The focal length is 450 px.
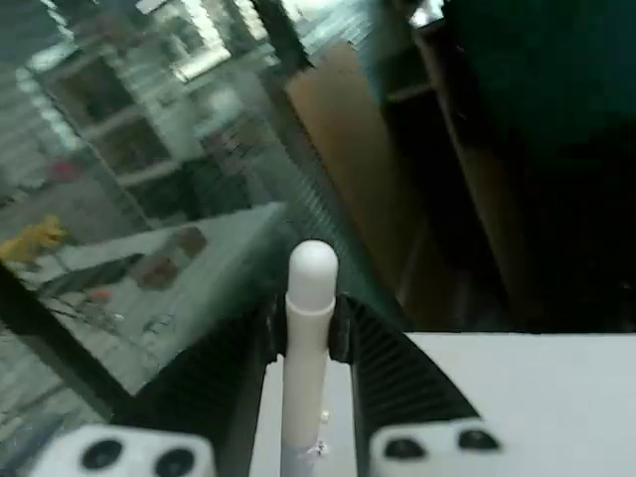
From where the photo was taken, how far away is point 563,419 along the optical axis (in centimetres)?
42.5

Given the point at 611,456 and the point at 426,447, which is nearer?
the point at 426,447

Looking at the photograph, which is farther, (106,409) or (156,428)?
(106,409)

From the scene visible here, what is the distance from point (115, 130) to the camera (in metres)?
0.769

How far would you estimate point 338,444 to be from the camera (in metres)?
0.511

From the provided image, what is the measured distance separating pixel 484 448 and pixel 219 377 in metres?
0.054

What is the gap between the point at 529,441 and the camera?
16.64 inches

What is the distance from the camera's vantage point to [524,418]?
44.3cm

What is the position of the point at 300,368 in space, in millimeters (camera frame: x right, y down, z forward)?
(-8, 39, 136)

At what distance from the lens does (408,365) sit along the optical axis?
9.8 centimetres

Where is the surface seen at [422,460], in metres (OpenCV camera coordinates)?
(0.015, 0.035, 0.070)

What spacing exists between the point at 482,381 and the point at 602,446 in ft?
0.426

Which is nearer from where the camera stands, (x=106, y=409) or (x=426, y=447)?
(x=426, y=447)

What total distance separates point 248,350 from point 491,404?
0.435 metres

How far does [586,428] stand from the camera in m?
0.409

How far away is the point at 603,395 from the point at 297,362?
1.358ft

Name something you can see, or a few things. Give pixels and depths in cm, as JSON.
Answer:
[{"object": "white pen", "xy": [311, 283], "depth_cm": 12.4}]

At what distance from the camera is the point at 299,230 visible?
3.657 feet
